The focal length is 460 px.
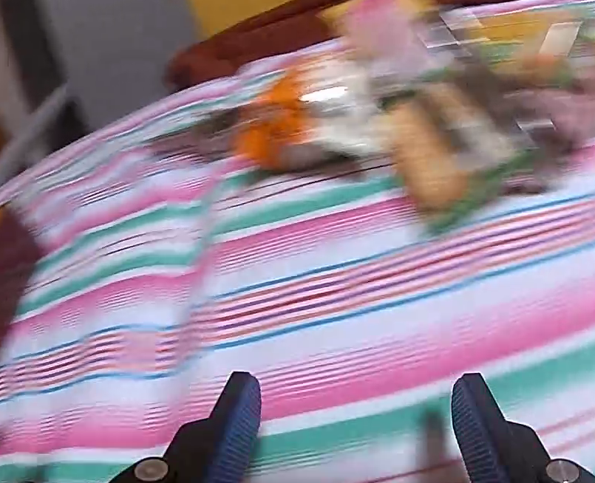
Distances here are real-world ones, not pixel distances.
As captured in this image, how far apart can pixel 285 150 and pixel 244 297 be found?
0.305 feet

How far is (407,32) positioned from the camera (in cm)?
24.3

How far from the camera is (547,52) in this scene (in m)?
0.192

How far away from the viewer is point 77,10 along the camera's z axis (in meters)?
0.900

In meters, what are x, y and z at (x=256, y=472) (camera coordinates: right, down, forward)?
(-0.017, 0.082, 0.149)

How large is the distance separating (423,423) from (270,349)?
0.238 ft

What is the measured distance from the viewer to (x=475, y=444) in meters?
0.084

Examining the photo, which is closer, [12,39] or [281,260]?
[281,260]

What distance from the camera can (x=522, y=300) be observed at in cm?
16.2

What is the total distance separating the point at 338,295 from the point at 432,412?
69mm

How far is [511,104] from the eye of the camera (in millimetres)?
201

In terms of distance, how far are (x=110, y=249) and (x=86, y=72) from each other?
0.889m

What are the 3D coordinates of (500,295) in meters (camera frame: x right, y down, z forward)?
(0.080, 0.021, 0.168)

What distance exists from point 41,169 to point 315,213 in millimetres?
448

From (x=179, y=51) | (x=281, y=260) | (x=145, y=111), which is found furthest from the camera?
(x=179, y=51)

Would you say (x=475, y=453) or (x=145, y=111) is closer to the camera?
(x=475, y=453)

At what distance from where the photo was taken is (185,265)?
26.4 cm

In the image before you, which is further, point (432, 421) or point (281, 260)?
point (281, 260)

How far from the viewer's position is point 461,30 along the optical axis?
219 millimetres

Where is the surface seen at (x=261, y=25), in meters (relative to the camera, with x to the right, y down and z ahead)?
(-0.084, -0.444, 0.865)

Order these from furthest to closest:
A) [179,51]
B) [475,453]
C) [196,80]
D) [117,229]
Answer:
[179,51] > [196,80] > [117,229] > [475,453]

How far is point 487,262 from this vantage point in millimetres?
182

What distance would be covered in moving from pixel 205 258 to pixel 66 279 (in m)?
0.122
